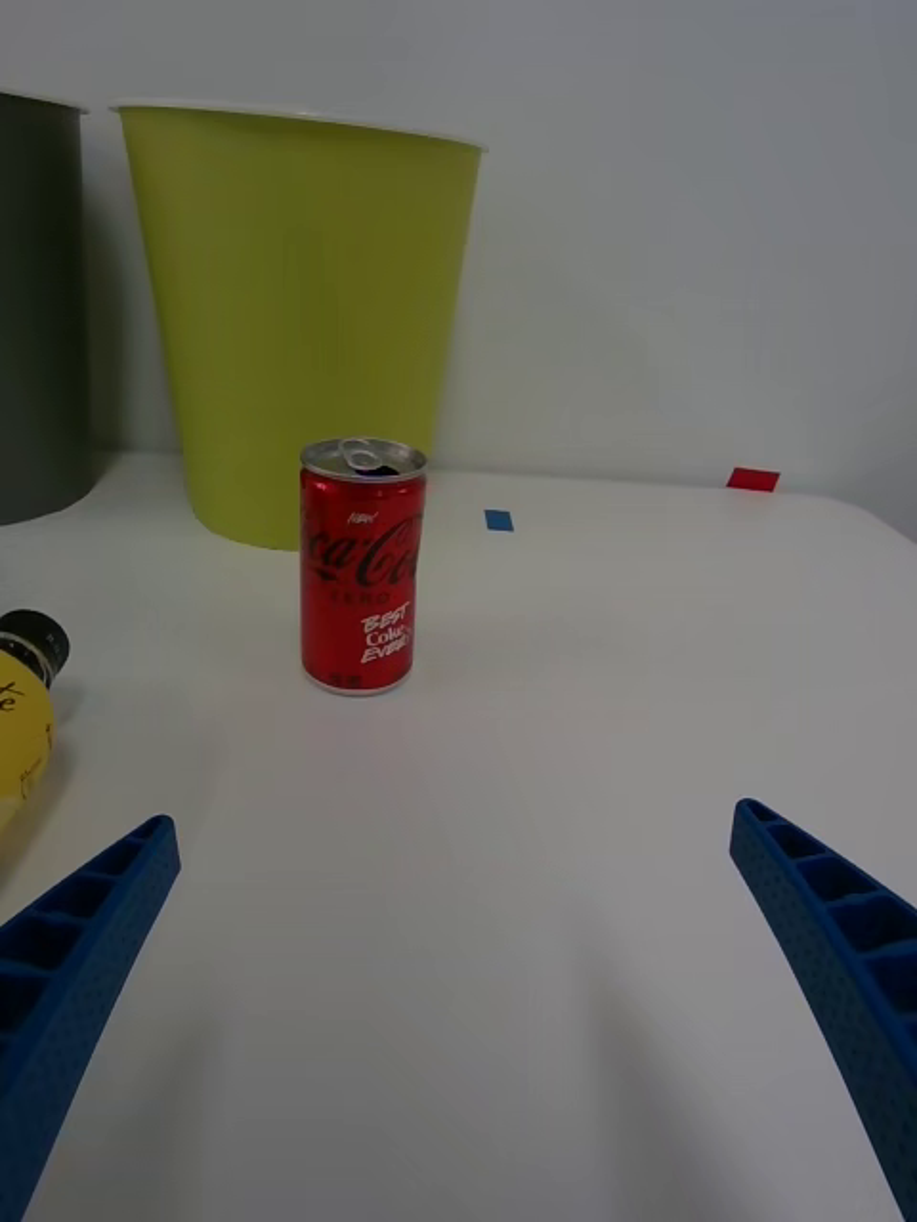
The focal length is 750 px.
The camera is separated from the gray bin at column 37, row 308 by 42.6cm.
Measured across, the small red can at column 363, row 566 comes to 4.9cm.
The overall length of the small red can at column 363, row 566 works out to 11.0cm.
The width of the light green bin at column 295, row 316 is 16.9cm.
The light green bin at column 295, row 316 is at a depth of 39.0cm.
